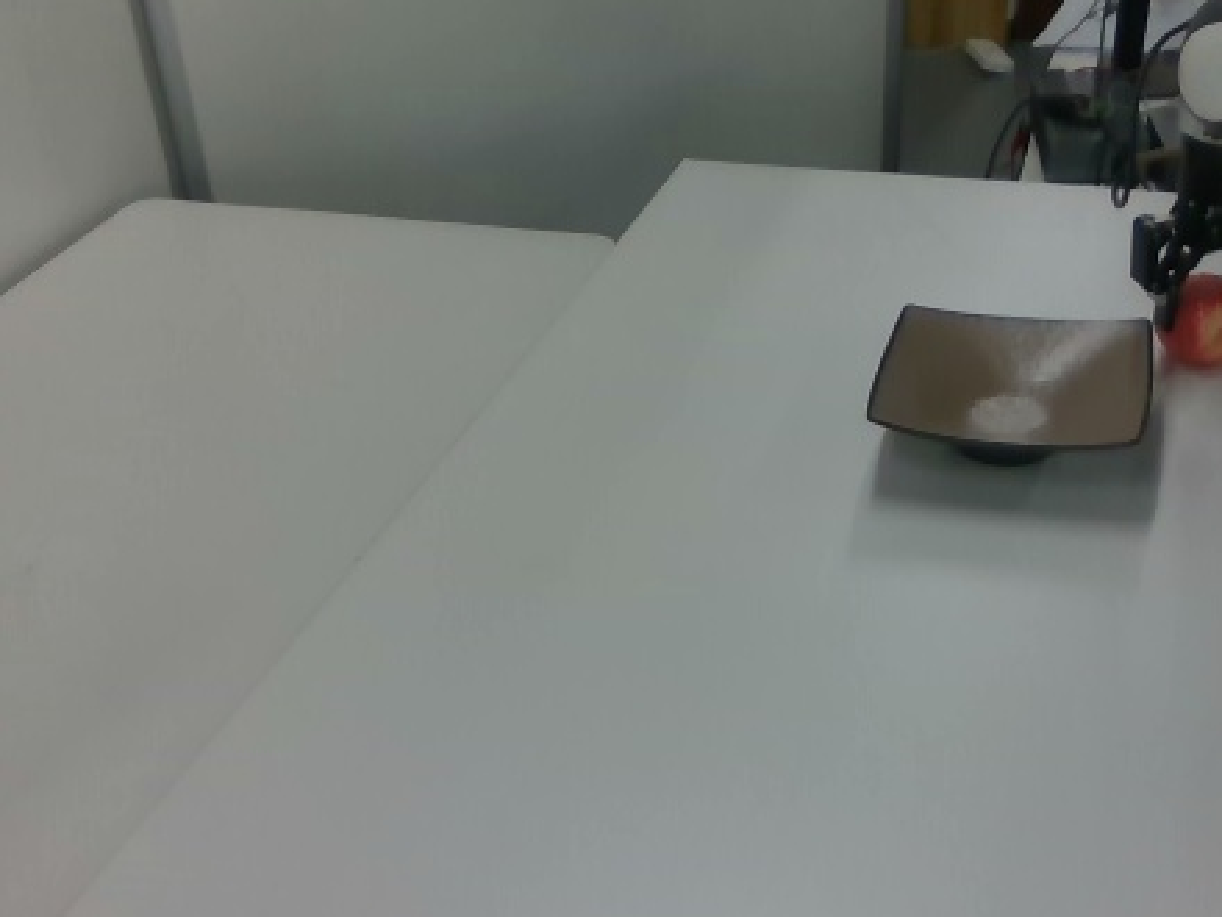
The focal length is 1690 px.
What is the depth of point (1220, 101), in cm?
118.1
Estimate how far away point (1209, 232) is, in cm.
138.7
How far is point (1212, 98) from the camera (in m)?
1.19
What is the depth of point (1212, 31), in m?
1.17
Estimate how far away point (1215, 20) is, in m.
1.17
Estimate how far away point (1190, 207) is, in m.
1.38
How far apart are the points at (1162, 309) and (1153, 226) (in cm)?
8.3
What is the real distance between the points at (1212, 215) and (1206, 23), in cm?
23.7
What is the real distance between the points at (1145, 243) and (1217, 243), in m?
0.06
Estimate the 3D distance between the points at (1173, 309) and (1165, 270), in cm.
3.4
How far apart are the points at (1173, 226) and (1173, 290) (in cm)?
5.6
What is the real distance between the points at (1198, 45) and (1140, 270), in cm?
27.0
